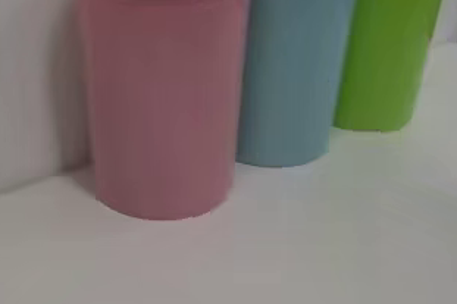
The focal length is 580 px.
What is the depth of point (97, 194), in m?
0.61
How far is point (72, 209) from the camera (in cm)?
59.1
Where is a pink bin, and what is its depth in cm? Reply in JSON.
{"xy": [162, 59], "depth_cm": 48.3}
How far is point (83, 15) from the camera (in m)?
0.50
